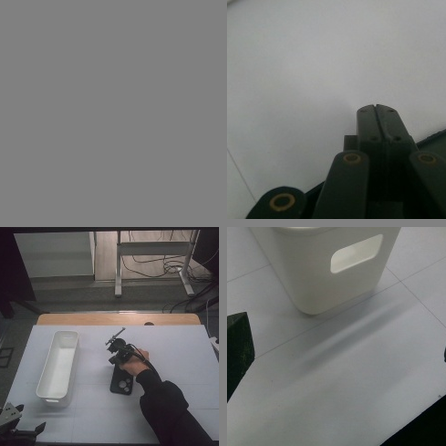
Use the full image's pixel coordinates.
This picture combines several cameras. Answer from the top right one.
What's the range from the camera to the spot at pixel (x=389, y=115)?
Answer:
92 mm.
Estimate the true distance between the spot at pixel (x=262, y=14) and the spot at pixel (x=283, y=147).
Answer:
97 mm.
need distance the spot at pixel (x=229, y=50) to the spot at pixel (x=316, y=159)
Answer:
99 mm.
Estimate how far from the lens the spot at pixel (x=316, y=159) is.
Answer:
135 mm.
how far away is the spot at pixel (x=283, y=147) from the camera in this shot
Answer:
140 mm.
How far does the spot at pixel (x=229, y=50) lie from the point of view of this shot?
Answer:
161 mm.
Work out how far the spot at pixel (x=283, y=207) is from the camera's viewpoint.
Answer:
55 mm.
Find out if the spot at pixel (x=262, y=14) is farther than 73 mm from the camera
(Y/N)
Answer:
Y.
